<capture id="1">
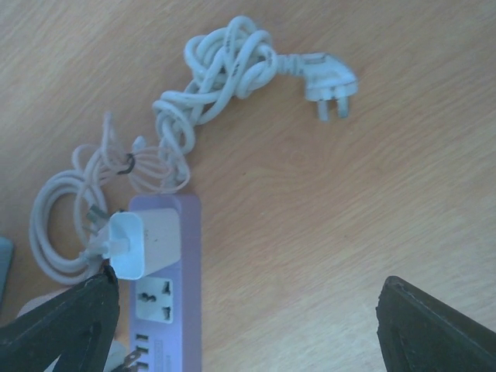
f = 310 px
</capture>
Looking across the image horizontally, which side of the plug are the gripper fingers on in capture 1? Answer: Left
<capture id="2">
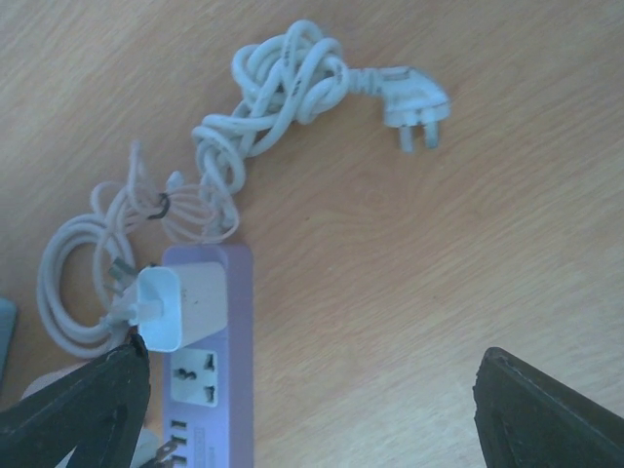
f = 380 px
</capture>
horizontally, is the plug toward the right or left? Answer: Right
